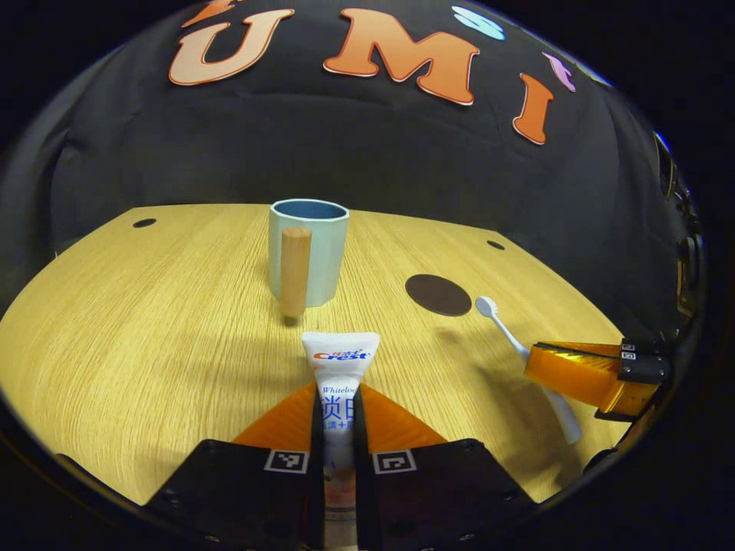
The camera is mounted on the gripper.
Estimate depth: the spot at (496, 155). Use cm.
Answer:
approximately 55.8 cm
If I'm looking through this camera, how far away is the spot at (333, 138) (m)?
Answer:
approximately 0.474 m
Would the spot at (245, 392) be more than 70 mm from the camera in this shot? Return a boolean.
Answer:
true
